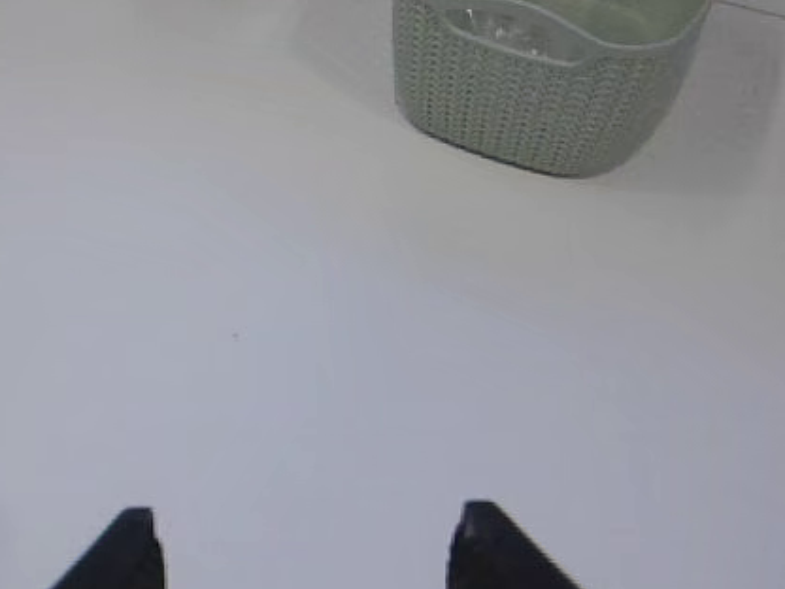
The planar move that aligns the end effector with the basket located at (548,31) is 118 millimetres right and 25 millimetres up.
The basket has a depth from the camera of 422 millimetres.
